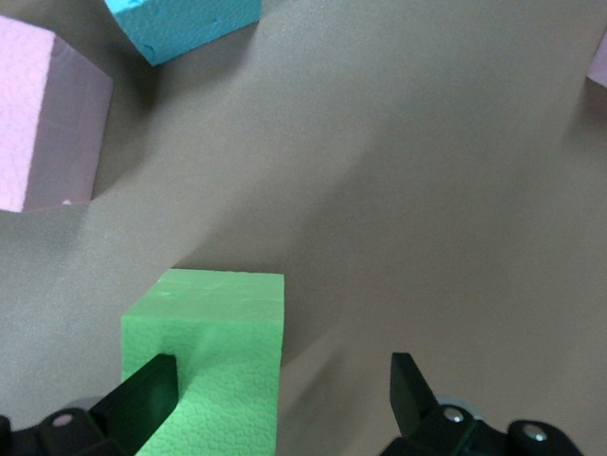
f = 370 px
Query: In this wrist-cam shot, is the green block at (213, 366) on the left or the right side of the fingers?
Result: Left
